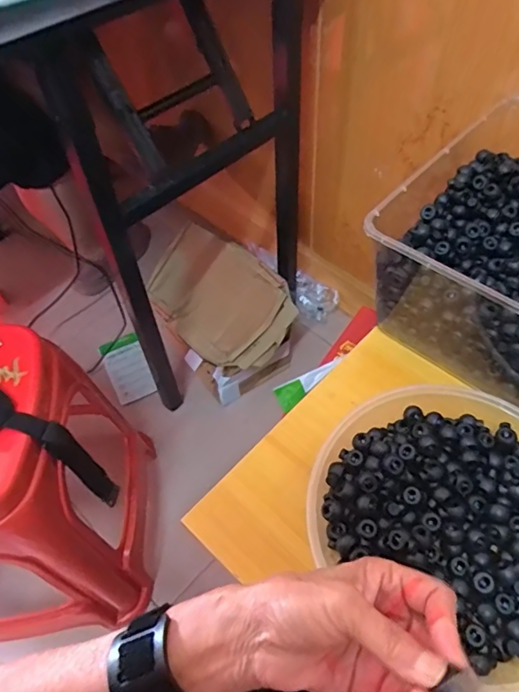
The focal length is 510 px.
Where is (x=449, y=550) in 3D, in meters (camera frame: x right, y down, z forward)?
(0.153, 0.163, 0.408)

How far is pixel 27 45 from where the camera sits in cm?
49.7

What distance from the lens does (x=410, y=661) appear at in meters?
0.244

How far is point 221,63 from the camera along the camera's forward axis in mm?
743

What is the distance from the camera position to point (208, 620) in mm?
285

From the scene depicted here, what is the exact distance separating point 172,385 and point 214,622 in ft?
2.690

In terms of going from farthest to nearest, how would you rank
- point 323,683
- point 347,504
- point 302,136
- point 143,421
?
point 143,421
point 302,136
point 347,504
point 323,683

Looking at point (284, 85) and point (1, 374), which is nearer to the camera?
point (1, 374)

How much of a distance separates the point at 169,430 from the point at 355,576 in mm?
863

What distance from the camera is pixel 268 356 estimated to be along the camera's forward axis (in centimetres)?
96.9

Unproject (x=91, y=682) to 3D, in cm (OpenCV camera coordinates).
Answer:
(-9.0, 18.1, 28.6)

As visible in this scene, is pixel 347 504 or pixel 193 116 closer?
pixel 347 504

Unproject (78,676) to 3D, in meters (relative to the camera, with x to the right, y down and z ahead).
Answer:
(-0.098, 0.179, 0.289)

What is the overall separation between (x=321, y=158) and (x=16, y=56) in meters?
0.587

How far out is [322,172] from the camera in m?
0.985

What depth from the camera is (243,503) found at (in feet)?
1.514

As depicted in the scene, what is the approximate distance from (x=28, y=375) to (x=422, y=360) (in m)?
0.451

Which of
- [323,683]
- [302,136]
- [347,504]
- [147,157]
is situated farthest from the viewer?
[302,136]

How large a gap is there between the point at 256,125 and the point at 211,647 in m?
0.714

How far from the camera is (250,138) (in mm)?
758

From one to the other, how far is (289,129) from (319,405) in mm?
533

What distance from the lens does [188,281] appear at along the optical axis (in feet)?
3.439

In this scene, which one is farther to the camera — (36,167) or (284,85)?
(36,167)
